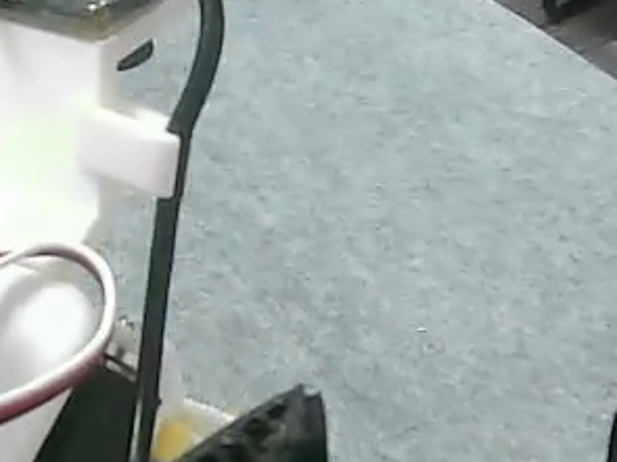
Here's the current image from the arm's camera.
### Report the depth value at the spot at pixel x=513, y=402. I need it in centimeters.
About 41.9cm.

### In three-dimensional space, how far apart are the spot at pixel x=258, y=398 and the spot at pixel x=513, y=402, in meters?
About 0.115m.

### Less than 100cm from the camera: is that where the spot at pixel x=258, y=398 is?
Yep.

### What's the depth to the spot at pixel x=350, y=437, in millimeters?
About 410mm.

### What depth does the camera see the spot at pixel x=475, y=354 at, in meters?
About 0.439m.

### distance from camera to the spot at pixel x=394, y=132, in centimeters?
About 55.3cm.

